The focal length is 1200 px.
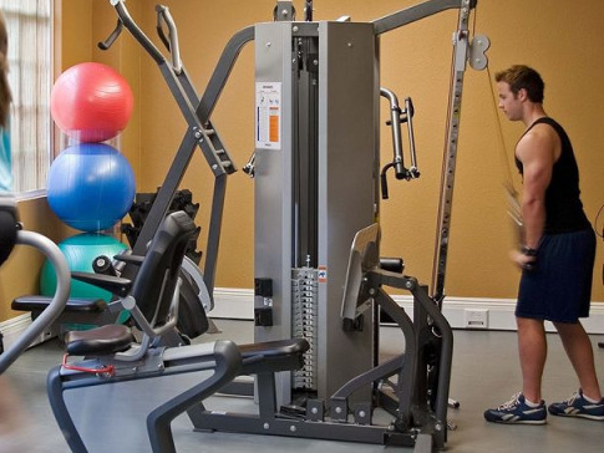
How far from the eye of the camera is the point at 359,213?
5.23 m

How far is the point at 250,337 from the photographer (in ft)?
24.7

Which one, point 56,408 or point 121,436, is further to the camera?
point 121,436

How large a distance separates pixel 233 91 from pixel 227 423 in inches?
140

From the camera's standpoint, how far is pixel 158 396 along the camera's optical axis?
19.6 ft

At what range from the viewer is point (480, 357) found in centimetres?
705

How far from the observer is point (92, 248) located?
688 centimetres

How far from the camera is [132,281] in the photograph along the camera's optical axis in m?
4.82

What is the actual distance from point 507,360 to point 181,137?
2877mm

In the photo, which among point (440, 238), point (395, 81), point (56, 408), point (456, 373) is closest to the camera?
point (56, 408)

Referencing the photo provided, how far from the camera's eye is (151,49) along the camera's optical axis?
19.0 ft

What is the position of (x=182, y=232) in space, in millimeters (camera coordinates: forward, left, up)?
(4115, 412, -19)

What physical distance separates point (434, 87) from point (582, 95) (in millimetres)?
957

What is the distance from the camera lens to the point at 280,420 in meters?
5.19

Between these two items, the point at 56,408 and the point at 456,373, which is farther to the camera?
the point at 456,373

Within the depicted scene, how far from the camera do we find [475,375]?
6.57 meters

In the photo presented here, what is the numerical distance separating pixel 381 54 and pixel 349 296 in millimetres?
3455

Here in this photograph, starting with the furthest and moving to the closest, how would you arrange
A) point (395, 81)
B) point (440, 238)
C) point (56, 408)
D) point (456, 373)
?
point (395, 81), point (456, 373), point (440, 238), point (56, 408)

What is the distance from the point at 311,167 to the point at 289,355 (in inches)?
38.6

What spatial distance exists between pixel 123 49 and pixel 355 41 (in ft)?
10.7

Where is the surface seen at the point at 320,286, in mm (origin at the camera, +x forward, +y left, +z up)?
(5226, -81, -263)

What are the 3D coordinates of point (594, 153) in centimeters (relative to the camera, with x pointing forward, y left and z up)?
(798, -191, 48)
